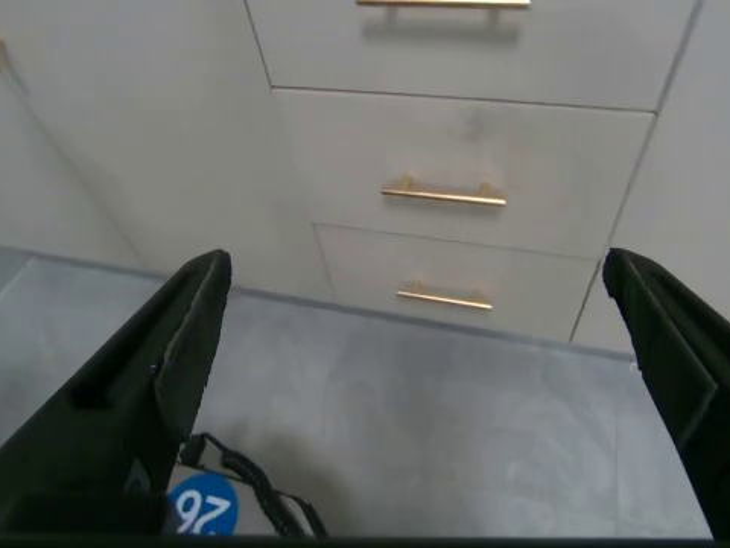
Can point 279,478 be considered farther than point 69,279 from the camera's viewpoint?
No

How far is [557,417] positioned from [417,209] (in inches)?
18.88

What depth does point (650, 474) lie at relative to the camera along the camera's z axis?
31.30 inches

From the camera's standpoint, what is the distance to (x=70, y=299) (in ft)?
3.815

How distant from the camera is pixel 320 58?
1.712 feet

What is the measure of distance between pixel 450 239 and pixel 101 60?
1.632 ft

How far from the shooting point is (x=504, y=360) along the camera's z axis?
0.934 metres

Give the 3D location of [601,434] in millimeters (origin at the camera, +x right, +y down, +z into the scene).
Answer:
(408, 277, 837)

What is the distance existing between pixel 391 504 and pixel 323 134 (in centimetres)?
59.6

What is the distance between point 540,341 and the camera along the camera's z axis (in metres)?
0.946

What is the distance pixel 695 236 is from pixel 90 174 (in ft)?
2.895

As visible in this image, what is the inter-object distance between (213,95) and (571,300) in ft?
1.851

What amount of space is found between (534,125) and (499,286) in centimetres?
29.2

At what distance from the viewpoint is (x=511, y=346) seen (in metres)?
0.948

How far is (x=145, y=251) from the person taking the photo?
3.193 feet

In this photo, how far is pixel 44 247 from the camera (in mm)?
1085

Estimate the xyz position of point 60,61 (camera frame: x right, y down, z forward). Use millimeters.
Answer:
(-387, -270, 634)

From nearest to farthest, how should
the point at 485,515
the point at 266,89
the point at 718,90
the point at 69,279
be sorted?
the point at 718,90 < the point at 266,89 < the point at 485,515 < the point at 69,279

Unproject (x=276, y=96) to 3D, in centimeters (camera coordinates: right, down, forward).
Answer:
(-10.4, -20.7, 57.9)

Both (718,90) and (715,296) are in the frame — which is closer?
(718,90)

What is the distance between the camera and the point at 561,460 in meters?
0.821

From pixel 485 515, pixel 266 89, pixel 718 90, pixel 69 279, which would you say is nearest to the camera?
pixel 718 90

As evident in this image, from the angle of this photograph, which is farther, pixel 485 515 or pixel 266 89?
pixel 485 515
